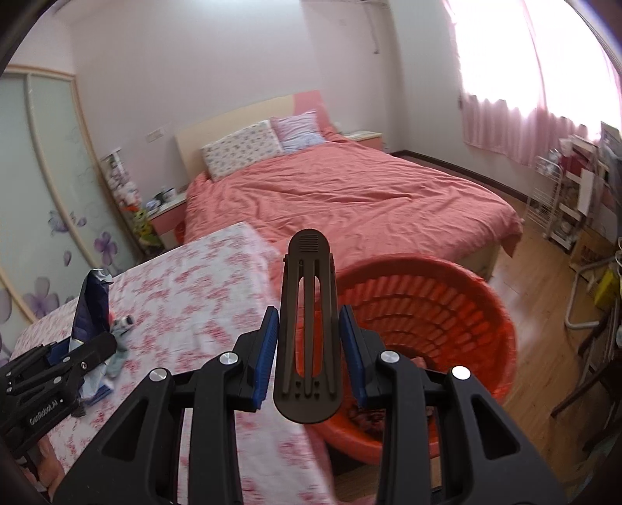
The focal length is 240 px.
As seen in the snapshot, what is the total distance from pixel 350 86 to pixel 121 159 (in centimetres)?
252.6

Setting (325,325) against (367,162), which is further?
(367,162)

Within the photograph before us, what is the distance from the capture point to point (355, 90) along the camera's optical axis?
7.338 ft

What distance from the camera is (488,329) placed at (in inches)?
9.17

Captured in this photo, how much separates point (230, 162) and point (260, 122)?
18.79 inches

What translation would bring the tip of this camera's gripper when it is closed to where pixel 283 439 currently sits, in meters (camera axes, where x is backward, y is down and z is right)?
(-0.038, 0.132, -0.025)

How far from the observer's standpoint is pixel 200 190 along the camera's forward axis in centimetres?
170.2

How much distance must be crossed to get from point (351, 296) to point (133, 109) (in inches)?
97.93

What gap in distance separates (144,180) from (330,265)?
2486 mm

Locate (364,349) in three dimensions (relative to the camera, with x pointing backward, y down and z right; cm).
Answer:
(-7.8, 3.4, 1.9)

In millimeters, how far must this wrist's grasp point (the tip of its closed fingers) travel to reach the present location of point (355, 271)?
224

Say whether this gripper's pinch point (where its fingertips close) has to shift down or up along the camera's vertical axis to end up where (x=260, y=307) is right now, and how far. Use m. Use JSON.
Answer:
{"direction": "down", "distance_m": 0.035}

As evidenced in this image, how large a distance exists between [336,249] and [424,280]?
45.3cm

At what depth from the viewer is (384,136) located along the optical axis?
8.705 feet

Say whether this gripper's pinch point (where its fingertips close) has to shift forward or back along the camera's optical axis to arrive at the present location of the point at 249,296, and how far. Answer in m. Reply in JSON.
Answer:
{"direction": "forward", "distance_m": 0.199}

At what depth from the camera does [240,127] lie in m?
1.938

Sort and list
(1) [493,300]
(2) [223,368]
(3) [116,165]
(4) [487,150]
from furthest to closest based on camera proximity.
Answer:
(4) [487,150] > (3) [116,165] > (1) [493,300] > (2) [223,368]

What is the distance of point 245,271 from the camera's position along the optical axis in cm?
37.6

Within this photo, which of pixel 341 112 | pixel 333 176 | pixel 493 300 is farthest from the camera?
pixel 341 112

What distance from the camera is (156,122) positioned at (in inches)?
65.03

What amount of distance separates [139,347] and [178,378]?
320 millimetres

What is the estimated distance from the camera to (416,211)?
0.860 meters

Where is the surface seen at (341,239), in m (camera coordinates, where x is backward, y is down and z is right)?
(-0.817, -0.050, 0.107)

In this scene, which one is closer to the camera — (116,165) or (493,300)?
(493,300)

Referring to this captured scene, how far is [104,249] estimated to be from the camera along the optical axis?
1.463 meters

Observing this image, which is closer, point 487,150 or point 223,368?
point 223,368

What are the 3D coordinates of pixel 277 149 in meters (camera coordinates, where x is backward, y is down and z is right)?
(-1.976, -0.921, -0.288)
